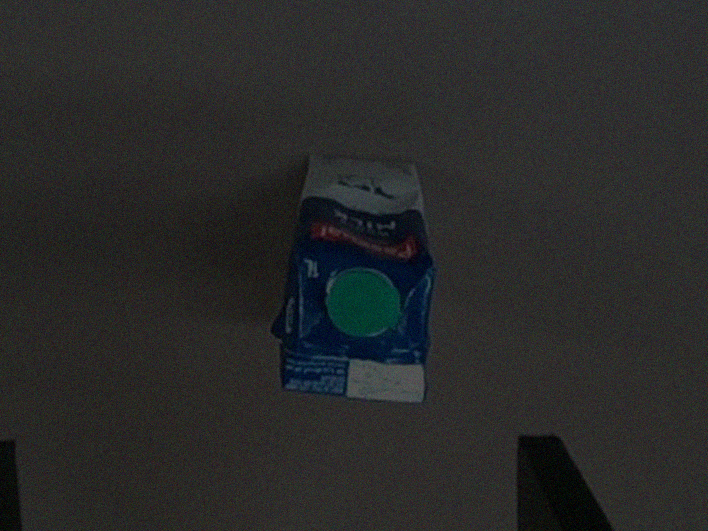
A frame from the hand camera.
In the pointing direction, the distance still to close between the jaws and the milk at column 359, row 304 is 9.1 inches.
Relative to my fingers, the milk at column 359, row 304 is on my right.
